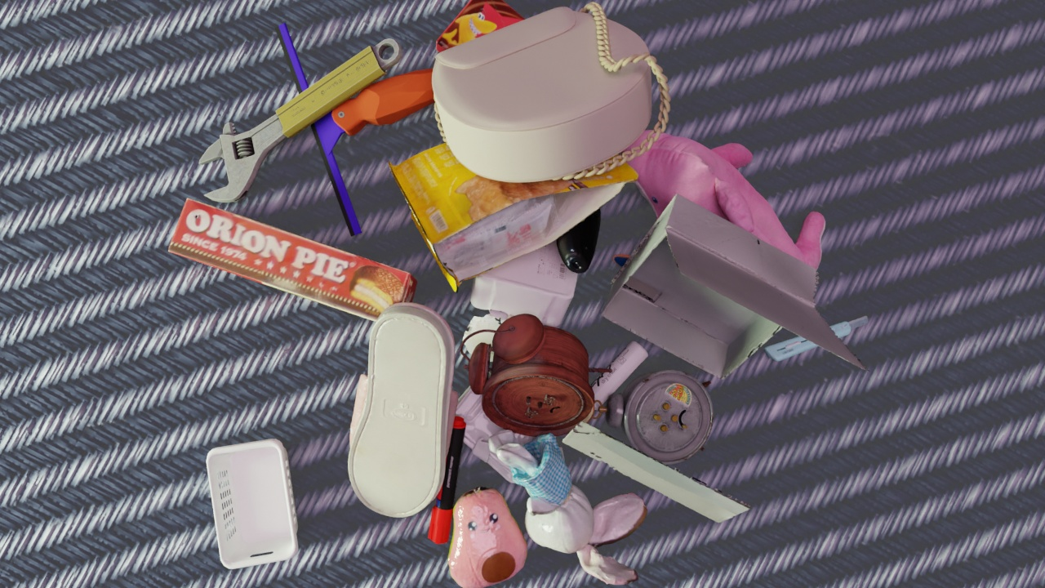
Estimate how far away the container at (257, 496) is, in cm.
81.5
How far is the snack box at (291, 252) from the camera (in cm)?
79.3
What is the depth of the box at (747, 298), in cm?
68.9
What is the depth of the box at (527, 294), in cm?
83.3
